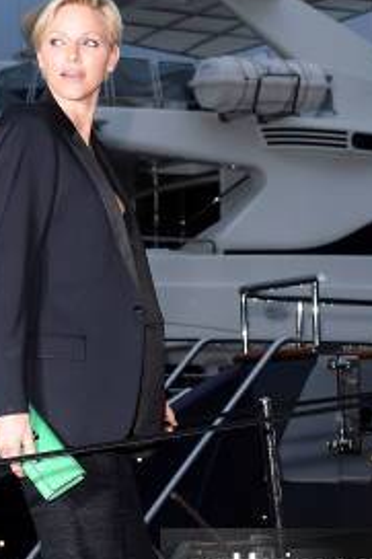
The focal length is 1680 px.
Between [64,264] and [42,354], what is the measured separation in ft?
0.55

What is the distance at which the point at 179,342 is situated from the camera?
13.2 meters

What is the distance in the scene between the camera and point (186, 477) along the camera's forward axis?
7.76 metres

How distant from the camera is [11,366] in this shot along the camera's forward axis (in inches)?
113

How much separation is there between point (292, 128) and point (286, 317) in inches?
114

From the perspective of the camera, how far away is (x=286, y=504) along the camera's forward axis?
7.46 metres

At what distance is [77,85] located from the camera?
10.2 ft

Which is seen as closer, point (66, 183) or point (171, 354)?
point (66, 183)

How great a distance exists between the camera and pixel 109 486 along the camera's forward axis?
9.85ft

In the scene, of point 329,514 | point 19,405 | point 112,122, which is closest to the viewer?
point 19,405

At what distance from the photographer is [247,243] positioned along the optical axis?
1682 cm

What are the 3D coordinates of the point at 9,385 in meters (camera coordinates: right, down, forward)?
(-0.30, 0.18, 2.88)

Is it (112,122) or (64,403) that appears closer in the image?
(64,403)

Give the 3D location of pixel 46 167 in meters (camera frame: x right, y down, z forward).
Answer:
(-0.25, -0.20, 3.01)

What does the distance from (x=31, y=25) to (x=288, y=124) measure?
1388 cm

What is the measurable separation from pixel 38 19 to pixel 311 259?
13382 millimetres

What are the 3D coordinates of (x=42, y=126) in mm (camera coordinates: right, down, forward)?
(-255, -271, 3025)

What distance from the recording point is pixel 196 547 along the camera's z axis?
7.45 metres

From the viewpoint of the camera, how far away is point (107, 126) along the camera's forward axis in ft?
55.3

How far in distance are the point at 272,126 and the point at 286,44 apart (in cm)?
108

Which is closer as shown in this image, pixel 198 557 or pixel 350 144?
pixel 198 557

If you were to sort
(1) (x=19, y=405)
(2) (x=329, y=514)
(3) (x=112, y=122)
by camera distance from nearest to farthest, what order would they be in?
(1) (x=19, y=405) → (2) (x=329, y=514) → (3) (x=112, y=122)

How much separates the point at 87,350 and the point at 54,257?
175 mm
